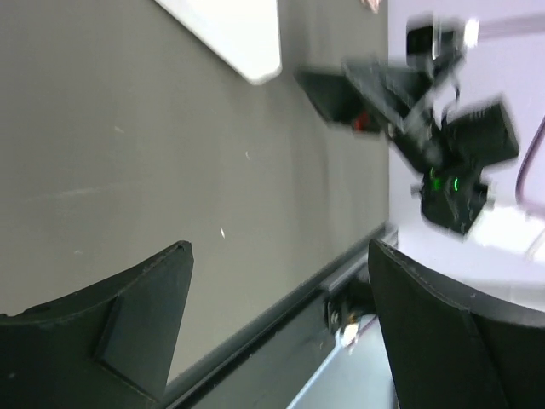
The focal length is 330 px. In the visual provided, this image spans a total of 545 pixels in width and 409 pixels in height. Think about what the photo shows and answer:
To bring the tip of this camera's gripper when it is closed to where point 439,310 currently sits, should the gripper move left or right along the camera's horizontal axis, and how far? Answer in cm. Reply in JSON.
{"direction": "right", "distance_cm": 3.9}

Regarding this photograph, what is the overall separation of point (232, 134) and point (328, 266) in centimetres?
30.5

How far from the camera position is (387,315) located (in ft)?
0.40

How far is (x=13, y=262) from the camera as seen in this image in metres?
0.20

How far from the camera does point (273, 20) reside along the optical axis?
31.4 cm

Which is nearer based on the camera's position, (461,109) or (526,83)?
(526,83)

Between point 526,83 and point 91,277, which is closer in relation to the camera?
point 91,277

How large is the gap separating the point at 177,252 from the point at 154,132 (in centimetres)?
17.5

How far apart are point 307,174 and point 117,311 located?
412 millimetres

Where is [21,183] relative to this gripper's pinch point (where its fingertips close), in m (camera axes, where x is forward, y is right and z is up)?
(0.050, -0.155, 0.032)

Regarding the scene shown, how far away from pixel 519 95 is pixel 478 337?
2.545 ft

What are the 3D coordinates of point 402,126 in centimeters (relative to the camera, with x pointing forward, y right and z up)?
(31.0, 11.8, 7.4)

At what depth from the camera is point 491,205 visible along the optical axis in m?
0.40

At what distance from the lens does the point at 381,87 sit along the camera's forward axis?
0.30 m

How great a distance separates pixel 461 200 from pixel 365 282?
10.32 inches

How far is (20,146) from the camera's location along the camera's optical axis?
0.646 feet

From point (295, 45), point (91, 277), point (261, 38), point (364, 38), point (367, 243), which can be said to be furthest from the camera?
point (367, 243)

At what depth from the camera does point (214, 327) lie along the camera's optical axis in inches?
13.53

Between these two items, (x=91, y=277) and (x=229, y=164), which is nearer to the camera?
(x=91, y=277)

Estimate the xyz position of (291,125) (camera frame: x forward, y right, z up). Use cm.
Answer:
(43.6, 1.9, 10.4)

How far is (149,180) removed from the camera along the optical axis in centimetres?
27.0

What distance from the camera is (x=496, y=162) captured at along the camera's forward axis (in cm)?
36.8

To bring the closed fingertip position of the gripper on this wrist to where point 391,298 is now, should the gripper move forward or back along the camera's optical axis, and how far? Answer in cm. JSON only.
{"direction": "back", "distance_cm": 3.3}

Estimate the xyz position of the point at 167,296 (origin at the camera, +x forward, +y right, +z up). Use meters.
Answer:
(0.115, -0.038, -0.032)

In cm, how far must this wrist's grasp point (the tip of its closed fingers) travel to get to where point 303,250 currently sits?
34.0

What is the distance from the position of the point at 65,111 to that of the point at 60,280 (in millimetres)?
112

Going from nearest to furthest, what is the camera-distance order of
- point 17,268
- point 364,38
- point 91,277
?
point 17,268
point 91,277
point 364,38
